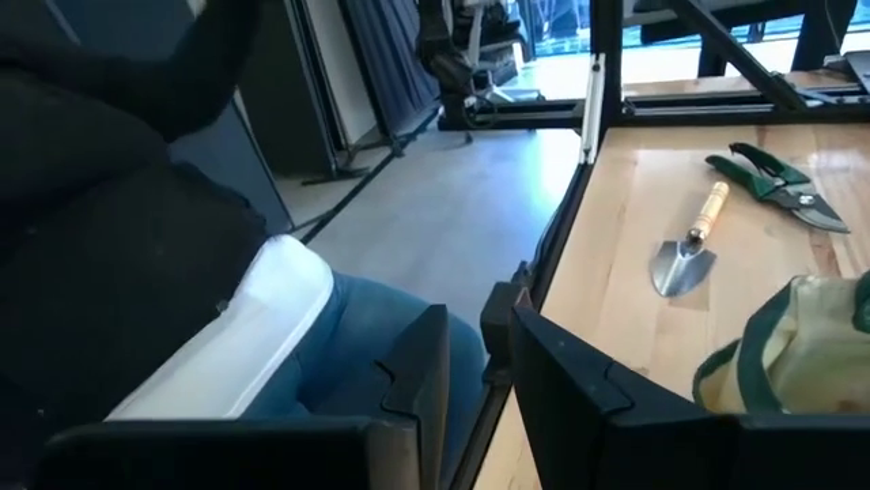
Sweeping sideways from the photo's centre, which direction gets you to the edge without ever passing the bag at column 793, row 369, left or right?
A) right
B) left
B)
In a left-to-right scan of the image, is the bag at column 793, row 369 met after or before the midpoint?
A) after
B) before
A)
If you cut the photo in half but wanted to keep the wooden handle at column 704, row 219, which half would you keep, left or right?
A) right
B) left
A)
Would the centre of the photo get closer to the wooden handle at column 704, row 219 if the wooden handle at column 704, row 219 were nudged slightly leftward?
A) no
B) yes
B)
